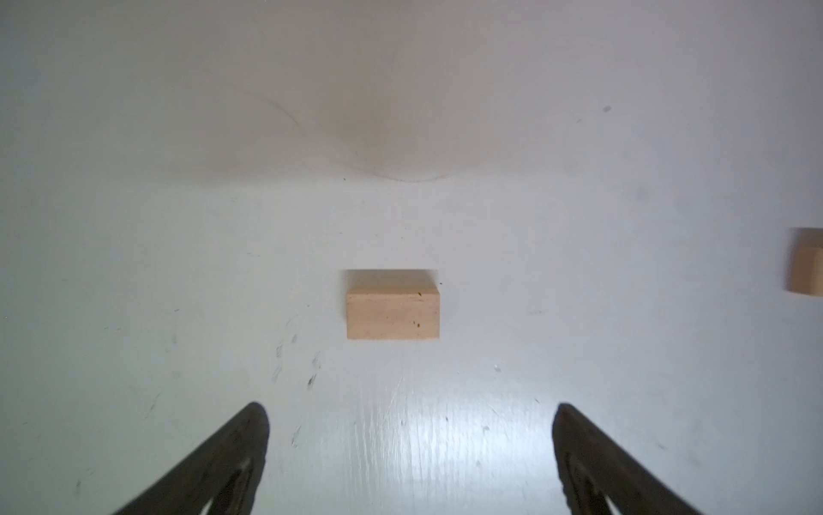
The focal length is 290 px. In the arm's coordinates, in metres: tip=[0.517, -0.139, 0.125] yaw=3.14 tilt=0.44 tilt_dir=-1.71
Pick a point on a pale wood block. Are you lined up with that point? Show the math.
Pale wood block: at (387, 313)
Going straight down, the gripper lands at: (402, 338)
Error right in the picture ~ -0.009 m
Error up in the picture ~ 0.015 m
Picture right, in the arm's axes = (cos(yaw), sin(yaw)) = (cos(3.14), sin(3.14)) = (-1.000, 0.002)
Picture up, in the arm's axes = (-sin(yaw), cos(yaw)) = (-0.002, -1.000)
Move = error right * picture right + error up * picture up = -0.009 * (-1.000, 0.002) + 0.015 * (-0.002, -1.000) = (0.009, -0.015) m
Target = tip + move = (0.517, -0.139) + (0.009, -0.015) = (0.526, -0.154) m
Distance to move = sqrt(0.009**2 + (-0.015)**2) = 0.017 m
Lined up (within 0.02 m)? 0.017 < 0.02, so yes
